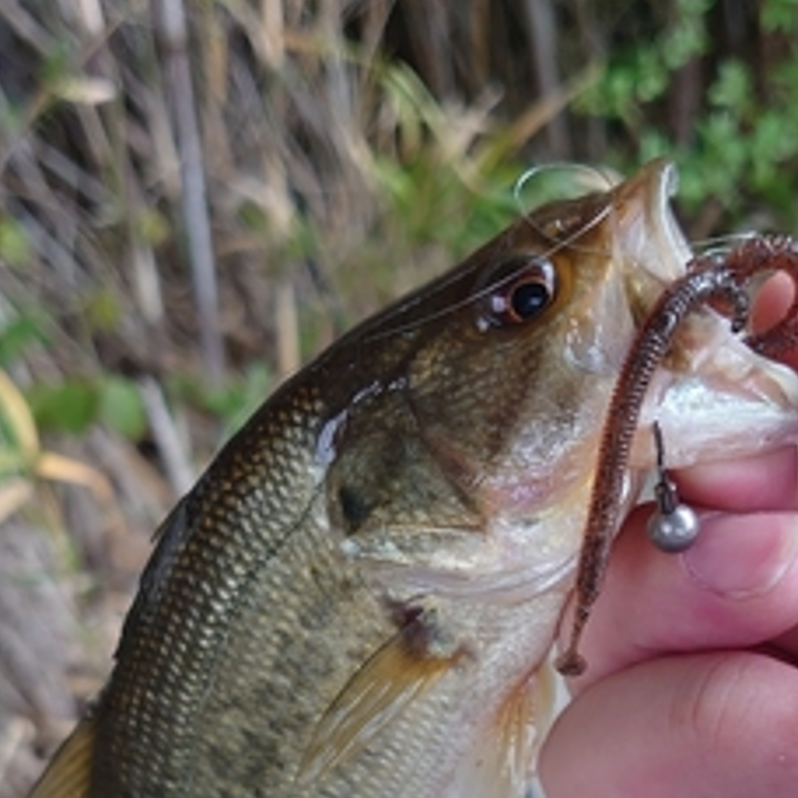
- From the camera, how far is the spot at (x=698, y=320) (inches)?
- Roughly 8.0 inches
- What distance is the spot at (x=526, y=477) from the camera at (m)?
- Roughly 0.223 meters
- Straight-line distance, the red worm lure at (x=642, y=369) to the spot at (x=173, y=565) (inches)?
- Roughly 2.8 inches
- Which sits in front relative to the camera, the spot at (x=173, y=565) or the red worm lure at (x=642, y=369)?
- The red worm lure at (x=642, y=369)
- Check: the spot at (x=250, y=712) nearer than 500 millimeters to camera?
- Yes
